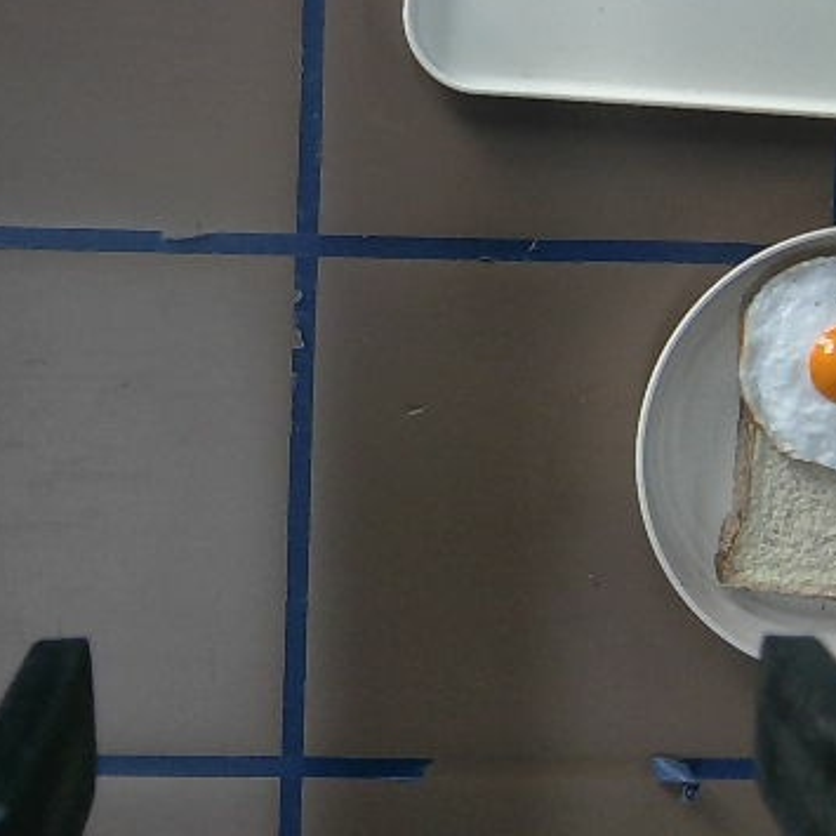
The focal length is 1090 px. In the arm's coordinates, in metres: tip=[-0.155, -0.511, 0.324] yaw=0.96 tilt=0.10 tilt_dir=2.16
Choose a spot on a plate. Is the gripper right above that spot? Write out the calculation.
Plate: at (679, 486)
Spot straight below the gripper: (338, 393)
Offset right in the image ≈ 0.149 m
Offset up in the image ≈ -0.044 m
Image right, in the arm's axes = (cos(yaw), sin(yaw)) = (cos(0.96), sin(0.96)) = (0.574, 0.819)
Image up, in the arm's axes = (-sin(yaw), cos(yaw)) = (-0.819, 0.574)
Move = offset right * image right + offset up * image up = 0.149 * (0.574, 0.819) + (-0.044) * (-0.819, 0.574) = (0.122, 0.097) m
Goal = tip + move = (-0.155, -0.511) + (0.122, 0.097) = (-0.033, -0.414) m
Distance to move = sqrt(0.122^2 + 0.097^2) = 0.156 m
Lined up (within 0.02 m)? 0.156 >= 0.02, so no
